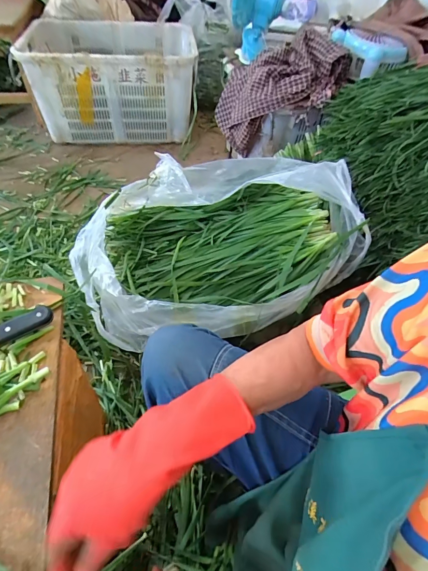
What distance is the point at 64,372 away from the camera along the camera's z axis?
0.456 meters

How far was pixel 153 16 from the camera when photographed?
1.484 meters

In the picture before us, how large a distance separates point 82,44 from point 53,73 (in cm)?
46.2

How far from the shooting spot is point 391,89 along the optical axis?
0.785 metres

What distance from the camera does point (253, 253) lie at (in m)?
0.709

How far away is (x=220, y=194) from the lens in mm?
766

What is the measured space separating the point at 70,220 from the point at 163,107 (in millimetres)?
609

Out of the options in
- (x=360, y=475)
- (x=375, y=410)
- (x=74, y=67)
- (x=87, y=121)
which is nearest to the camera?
(x=360, y=475)

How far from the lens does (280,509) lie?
36.5 cm

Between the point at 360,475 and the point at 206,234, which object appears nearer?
the point at 360,475

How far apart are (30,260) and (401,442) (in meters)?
1.027

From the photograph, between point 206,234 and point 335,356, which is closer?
point 335,356

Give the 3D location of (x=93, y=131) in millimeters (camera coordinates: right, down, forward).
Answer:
(-496, -638, 1373)

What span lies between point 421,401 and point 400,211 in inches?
26.30

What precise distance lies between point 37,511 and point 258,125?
104.6 centimetres

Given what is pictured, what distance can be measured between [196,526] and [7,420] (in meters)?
0.327

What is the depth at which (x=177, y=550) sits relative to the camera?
48.4cm

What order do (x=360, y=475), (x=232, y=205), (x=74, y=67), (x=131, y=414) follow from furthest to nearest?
(x=74, y=67)
(x=232, y=205)
(x=131, y=414)
(x=360, y=475)

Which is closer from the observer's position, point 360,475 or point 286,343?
point 360,475

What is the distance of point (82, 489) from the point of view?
0.248 m

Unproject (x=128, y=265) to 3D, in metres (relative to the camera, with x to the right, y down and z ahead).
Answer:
(-0.207, -0.047, 0.805)

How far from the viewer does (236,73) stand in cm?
111.2

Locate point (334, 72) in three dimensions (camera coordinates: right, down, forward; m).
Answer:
(0.352, -0.622, 0.972)
